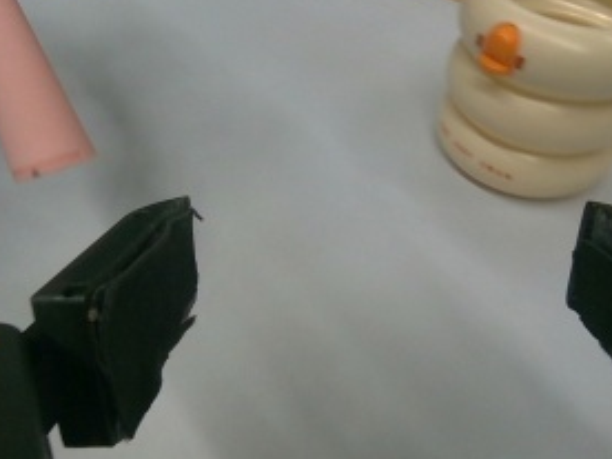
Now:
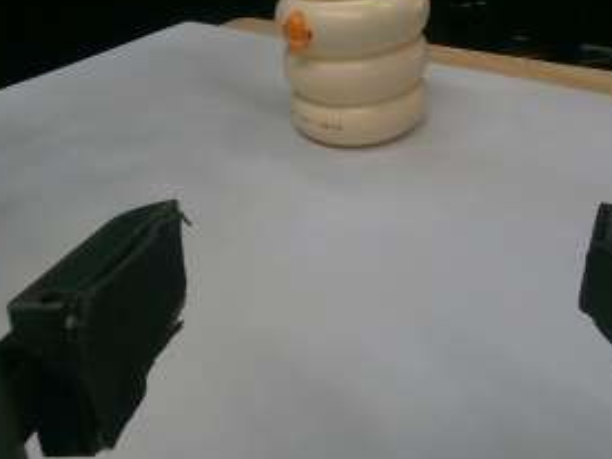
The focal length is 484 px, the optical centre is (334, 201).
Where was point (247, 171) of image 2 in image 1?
[372, 200]
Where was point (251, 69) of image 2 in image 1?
[371, 23]
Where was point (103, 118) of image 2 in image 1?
[189, 60]
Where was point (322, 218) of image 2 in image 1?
[472, 310]
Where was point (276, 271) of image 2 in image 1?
[415, 389]
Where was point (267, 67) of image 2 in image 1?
[390, 24]
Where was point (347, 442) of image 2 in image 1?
out of view
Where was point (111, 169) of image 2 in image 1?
[202, 151]
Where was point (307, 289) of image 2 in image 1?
[457, 434]
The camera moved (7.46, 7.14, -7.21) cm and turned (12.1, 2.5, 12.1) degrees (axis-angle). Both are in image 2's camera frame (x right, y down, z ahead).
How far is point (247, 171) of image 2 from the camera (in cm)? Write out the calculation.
Same point in image 1: (372, 200)
Lens distortion: small
With the camera's turn undone = (372, 200) rotated by (-12.1, -2.5, -12.1) degrees = (361, 297)
Parallax in y = 297 - 171 = 126 px
Pixels from centre = 297 - 201 = 96 px
Depth = (focal length * move down - pixels from centre * move ahead) / parallax = (484 * 7.14 - 96 * (-7.21)) / 126 = (3455.76 - (-692.16)) / 126 = 4147.92 / 126 = 32.9 cm
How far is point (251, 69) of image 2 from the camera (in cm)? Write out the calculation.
Same point in image 1: (371, 23)
Lens distortion: small
With the camera's turn undone = (371, 23) rotated by (-12.1, -2.5, -12.1) degrees = (323, 130)
Parallax in x = 323 - 251 = 72 px
Pixels from centre = 323 - 334 = -11 px
Depth = (focal length * move right - pixels from centre * move ahead) / parallax = (484 * 7.46 - (-11) * (-7.21)) / 72 = (3610.64 - 79.31) / 72 = 3531.33 / 72 = 49.0 cm
